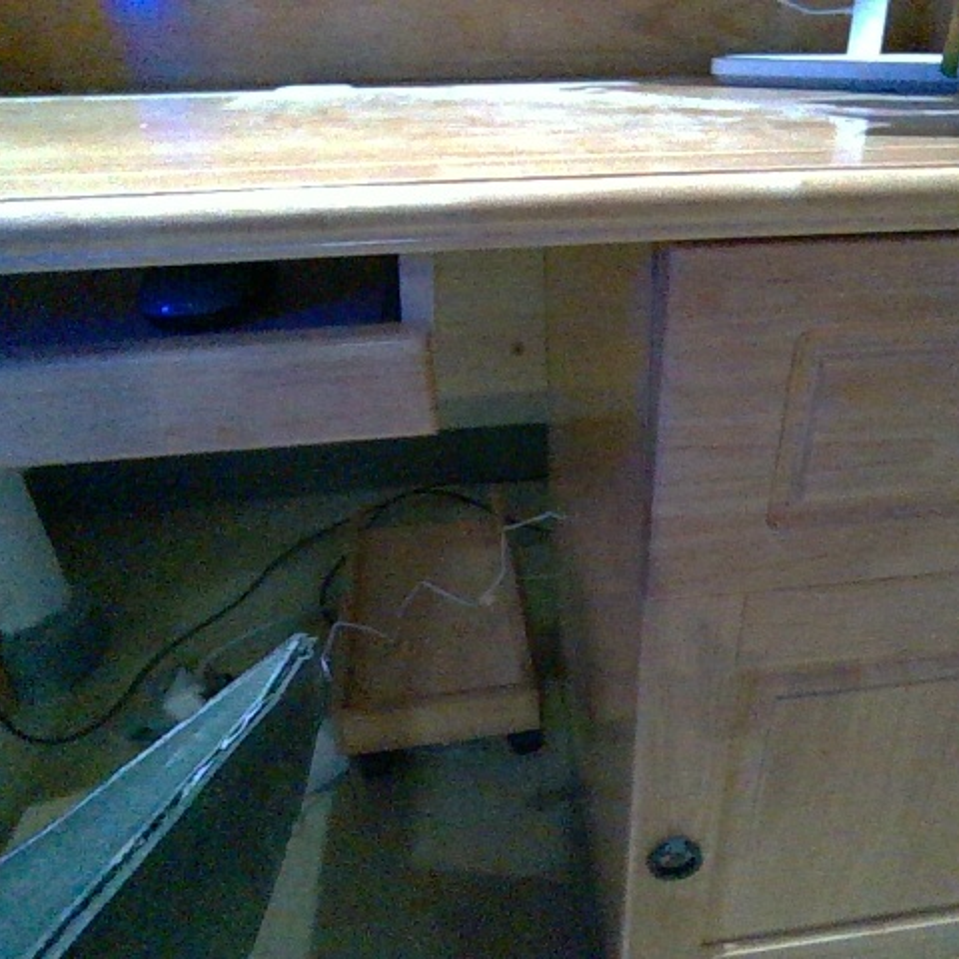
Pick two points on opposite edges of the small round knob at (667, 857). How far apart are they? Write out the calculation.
True span ≈ 4.0 cm
Edge pixels: (648, 857), (702, 857)
Span in pixels = 702 - 648 = 54 px
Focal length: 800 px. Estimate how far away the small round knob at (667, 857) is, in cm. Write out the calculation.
Depth = focal length × true span / span in pixels = 800 × 4.0 / 54 = 59.3 cm
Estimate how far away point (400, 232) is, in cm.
31.2
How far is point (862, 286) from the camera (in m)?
0.35
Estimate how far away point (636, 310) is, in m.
0.39
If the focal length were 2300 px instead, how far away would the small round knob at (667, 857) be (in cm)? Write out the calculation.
Depth = focal length × true span / span in pixels = 2300 × 4.0 / 54 = 170.4 cm
